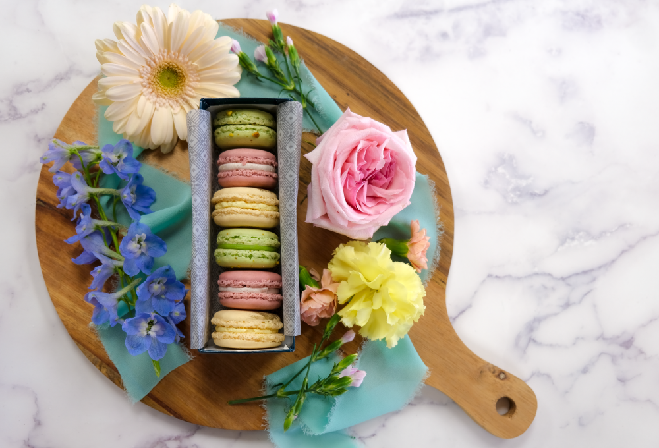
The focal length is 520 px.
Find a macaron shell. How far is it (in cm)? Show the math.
Location: (244, 342)
Edge pixels: (213, 340), (281, 344)
Size in pixels = √((281 - 213)² + (344 - 340)²) = 68 px
Physical size ≈ 4.5 cm
Depth = focal length · physical size / size in pixels = 520 · 4.5 / 68 = 34.4 cm
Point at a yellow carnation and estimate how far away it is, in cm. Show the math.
Location: (376, 291)
Edge pixels: (343, 245), (406, 333)
Size in pixels = √((406 - 343)² + (333 - 245)²) = 108 px
Physical size ≈ 7.3 cm
Depth = focal length · physical size / size in pixels = 520 · 7.3 / 108 = 35.1 cm
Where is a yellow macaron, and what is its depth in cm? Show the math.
Location: (246, 329)
Edge pixels: (215, 327), (283, 335)
Size in pixels = √((283 - 215)² + (335 - 327)²) = 68 px
Physical size ≈ 4.6 cm
Depth = focal length · physical size / size in pixels = 520 · 4.6 / 68 = 35.2 cm
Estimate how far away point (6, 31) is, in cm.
43.2
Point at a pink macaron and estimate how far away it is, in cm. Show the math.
Location: (250, 290)
Edge pixels: (219, 288), (281, 292)
Size in pixels = √((281 - 219)² + (292 - 288)²) = 62 px
Physical size ≈ 4.1 cm
Depth = focal length · physical size / size in pixels = 520 · 4.1 / 62 = 34.4 cm
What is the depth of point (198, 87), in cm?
38.5
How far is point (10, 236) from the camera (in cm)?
42.6
